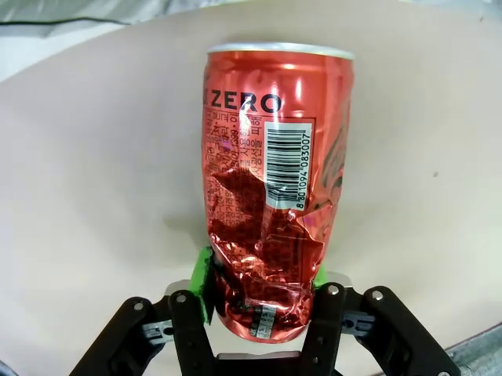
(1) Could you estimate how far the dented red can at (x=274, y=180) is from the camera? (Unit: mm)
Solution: The depth is 91mm.
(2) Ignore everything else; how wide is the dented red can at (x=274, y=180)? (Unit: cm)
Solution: It measures about 4.9cm.
